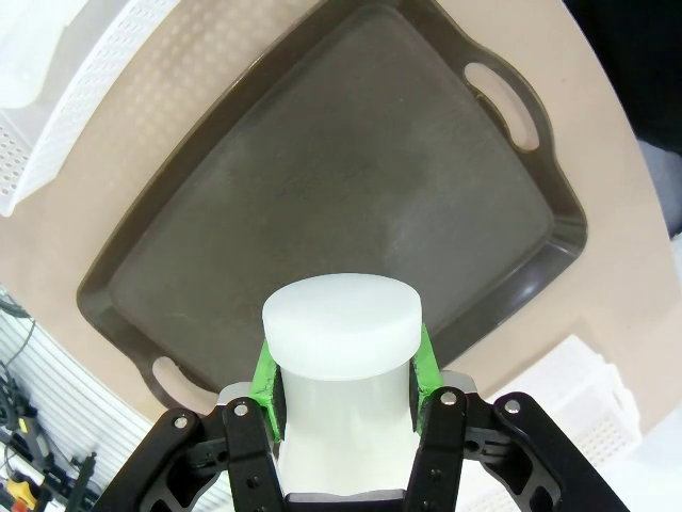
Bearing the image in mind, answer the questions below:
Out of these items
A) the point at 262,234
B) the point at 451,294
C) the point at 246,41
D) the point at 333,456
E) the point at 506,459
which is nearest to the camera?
the point at 506,459

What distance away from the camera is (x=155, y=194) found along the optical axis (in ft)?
0.894

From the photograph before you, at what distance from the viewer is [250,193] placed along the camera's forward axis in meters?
0.288

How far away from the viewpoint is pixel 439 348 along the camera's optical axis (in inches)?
13.51

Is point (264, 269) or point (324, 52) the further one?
point (264, 269)

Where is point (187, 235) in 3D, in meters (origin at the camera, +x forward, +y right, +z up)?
(0.300, -0.129, 0.025)

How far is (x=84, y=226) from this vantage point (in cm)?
29.4

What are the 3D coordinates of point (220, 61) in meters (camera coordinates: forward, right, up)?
(0.248, -0.091, 0.151)

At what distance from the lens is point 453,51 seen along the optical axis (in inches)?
9.33

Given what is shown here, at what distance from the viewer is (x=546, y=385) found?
341mm

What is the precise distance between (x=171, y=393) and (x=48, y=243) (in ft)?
0.635

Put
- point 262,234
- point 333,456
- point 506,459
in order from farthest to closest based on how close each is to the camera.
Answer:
point 262,234, point 333,456, point 506,459

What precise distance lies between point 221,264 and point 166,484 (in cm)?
24.6

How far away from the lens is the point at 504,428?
91mm

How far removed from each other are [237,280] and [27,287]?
0.251m

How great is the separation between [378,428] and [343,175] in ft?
0.675

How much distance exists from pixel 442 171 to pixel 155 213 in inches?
9.10

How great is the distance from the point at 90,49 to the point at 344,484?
34.6cm

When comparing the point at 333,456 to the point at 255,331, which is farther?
the point at 255,331

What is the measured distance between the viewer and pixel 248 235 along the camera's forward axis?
30.3cm

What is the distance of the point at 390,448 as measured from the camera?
124 mm

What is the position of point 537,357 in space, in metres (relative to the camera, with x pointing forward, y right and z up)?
(0.373, 0.210, -0.099)
